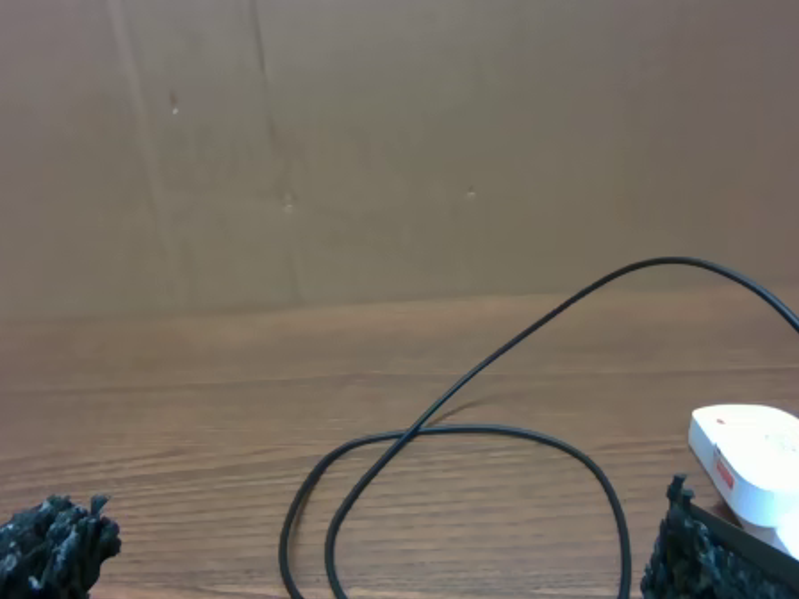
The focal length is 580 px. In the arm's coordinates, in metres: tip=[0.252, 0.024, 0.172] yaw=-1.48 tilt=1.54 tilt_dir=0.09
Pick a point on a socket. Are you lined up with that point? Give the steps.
Socket: at (787, 453)
Spot straight below the gripper: below the picture
Offset right in the picture ≈ 0.189 m
Offset up in the picture ≈ 0.156 m
Picture right, in the arm's axes = (cos(yaw), sin(yaw)) = (cos(-1.48), sin(-1.48)) = (0.091, -0.996)
Picture up, in the arm's axes = (-sin(yaw), cos(yaw)) = (0.996, 0.091)
Move = offset right × picture right + offset up × picture up = 0.189 × (0.091, -0.996) + 0.156 × (0.996, 0.091) = (0.173, -0.174) m
New position = tip + move = (0.252, 0.024) + (0.173, -0.174) = (0.425, -0.150) m
Distance to move = √(0.173² + (-0.174)²) = 0.245 m
Lined up (within 0.02 m)? 0.245 ≥ 0.02, so no
